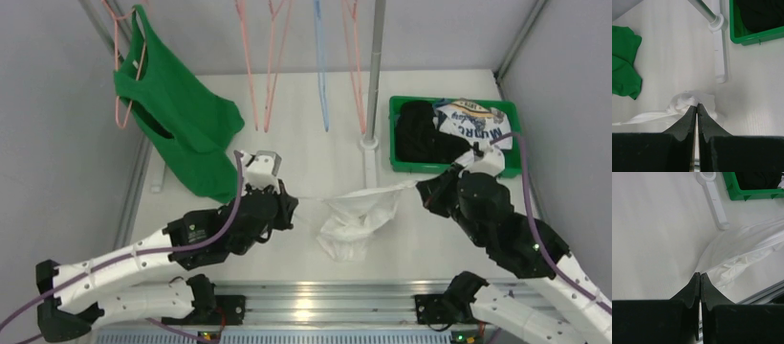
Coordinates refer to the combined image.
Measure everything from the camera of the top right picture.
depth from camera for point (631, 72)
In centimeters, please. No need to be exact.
62 cm.
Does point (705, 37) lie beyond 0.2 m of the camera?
Yes.
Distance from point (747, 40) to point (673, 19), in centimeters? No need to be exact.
35 cm.
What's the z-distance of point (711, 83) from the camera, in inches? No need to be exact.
17 in.
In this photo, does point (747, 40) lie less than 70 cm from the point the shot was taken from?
Yes.
